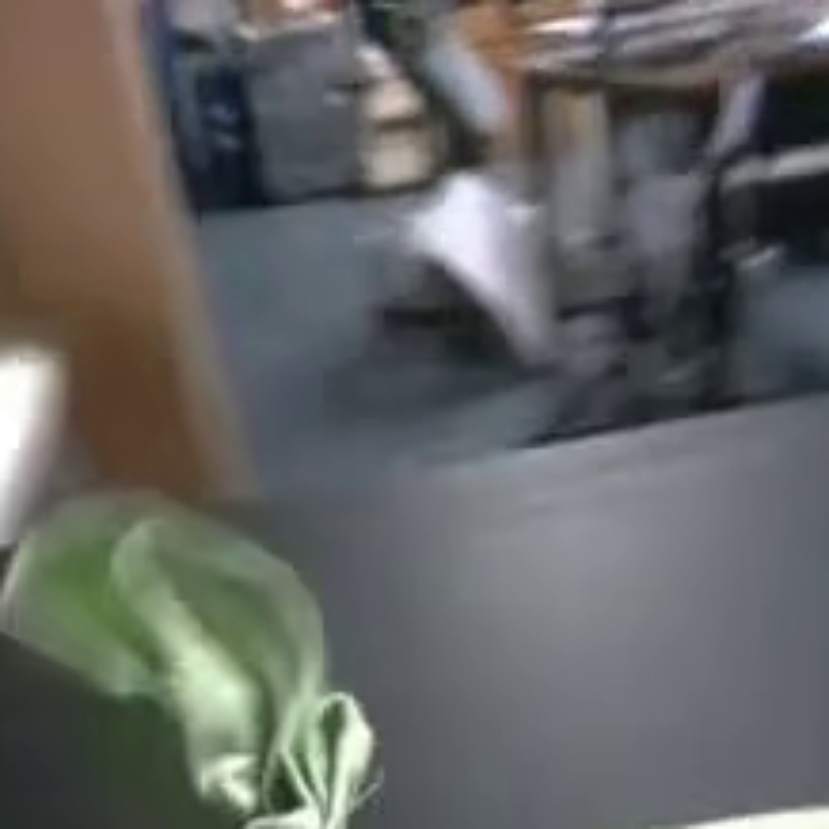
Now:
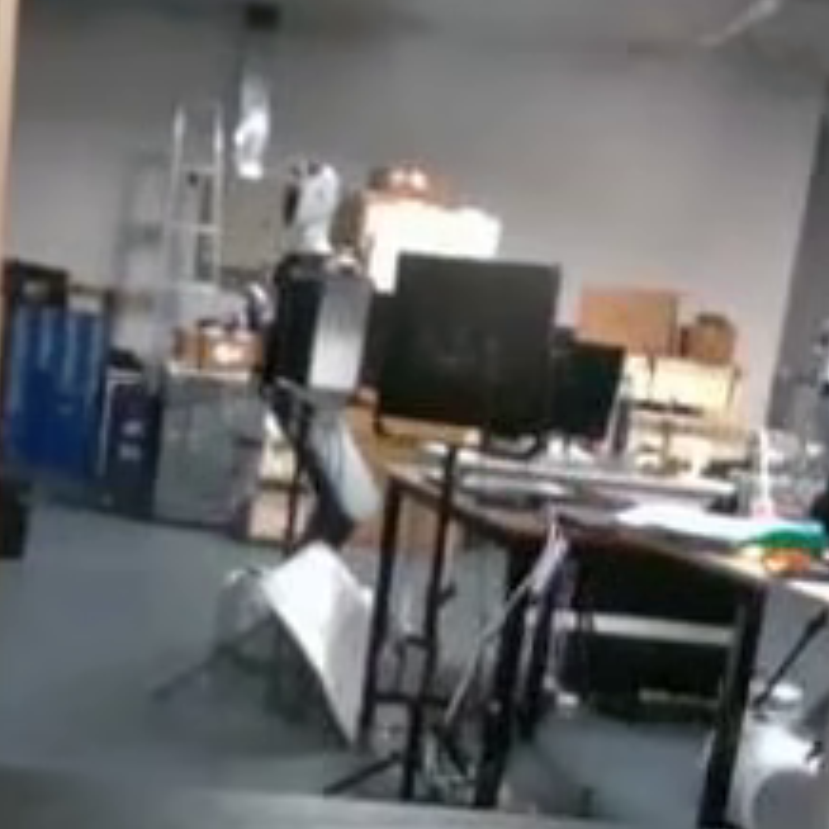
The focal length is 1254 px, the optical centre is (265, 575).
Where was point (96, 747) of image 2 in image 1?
[299, 443]
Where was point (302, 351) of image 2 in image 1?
out of view
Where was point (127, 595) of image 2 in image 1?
[273, 285]
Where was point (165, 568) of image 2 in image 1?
[296, 248]
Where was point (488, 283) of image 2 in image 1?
out of view
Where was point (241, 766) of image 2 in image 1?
[446, 422]
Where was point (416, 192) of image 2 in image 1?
out of view
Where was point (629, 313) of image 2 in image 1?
out of view
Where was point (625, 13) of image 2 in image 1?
out of view
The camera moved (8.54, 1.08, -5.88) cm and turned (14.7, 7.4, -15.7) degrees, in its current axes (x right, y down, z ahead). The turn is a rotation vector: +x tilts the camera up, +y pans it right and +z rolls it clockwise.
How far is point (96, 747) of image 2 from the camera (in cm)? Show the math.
Match in image 1: (299, 443)
Lens distortion: small
With the camera's turn undone = (299, 443) rotated by (-14.7, -7.4, 15.7) degrees = (128, 755)
Parallax in x = 128 − 96 = 32 px
Pixels from centre = 128 − 265 = -137 px
Depth = (focal length × move right − pixels from centre × move ahead) ÷ parallax = (1254 × 8.54 − (-137) × (-5.88)) ÷ 32 = (10709.16 − 805.56) ÷ 32 = 9903.6 ÷ 32 = 309.5 cm
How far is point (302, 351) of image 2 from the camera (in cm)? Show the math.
Match in image 1: out of view, so can't triangulate
Depth by eye ≈ 316.9 cm
